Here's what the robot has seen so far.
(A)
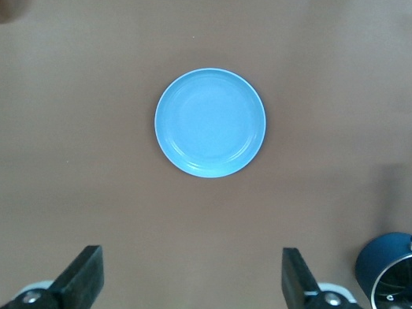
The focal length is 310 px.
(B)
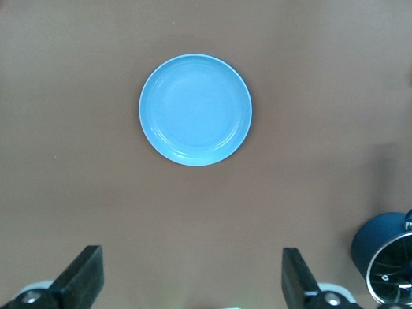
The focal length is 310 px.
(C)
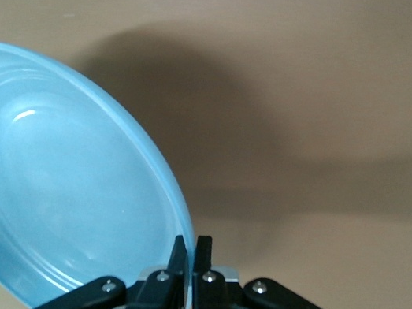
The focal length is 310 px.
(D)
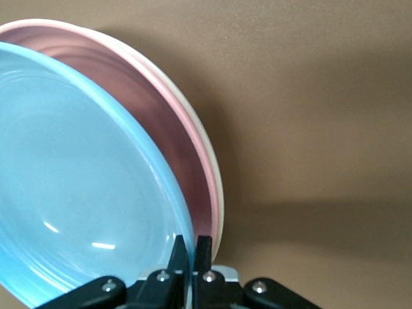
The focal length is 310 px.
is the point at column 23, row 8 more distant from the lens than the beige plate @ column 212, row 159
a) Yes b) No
a)
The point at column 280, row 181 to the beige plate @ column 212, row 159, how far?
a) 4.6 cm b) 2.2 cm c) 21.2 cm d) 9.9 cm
a)
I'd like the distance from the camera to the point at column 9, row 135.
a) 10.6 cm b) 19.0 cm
b)
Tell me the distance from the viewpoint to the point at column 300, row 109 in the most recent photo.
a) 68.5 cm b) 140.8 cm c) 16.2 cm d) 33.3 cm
c)
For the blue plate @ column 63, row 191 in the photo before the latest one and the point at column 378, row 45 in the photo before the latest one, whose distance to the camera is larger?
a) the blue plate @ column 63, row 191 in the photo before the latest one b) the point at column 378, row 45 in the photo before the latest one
a)
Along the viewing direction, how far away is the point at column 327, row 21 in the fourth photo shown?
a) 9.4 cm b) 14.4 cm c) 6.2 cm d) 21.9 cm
b)
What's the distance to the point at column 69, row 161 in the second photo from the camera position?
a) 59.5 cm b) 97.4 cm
a)
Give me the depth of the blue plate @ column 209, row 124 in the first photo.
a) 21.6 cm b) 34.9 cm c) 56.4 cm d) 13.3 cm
c)
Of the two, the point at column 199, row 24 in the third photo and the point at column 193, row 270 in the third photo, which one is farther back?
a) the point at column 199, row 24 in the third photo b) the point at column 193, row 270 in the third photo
a)
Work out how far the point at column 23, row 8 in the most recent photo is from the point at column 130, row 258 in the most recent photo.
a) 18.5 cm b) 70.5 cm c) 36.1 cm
a)
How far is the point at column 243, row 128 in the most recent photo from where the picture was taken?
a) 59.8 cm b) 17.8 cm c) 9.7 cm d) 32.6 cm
b)
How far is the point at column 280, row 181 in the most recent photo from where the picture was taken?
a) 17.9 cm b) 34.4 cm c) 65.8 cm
a)
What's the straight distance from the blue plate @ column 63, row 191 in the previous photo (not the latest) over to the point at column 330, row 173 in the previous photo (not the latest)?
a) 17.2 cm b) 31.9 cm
a)
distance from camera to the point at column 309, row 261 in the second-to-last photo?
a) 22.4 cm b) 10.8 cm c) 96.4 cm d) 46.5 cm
a)
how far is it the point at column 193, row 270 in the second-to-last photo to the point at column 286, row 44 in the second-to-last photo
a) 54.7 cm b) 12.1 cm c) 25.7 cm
b)
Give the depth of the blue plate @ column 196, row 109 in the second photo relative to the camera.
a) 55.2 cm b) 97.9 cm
a)
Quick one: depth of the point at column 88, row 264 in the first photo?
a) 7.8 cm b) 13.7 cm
b)
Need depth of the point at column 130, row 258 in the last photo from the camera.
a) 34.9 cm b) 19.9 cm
b)
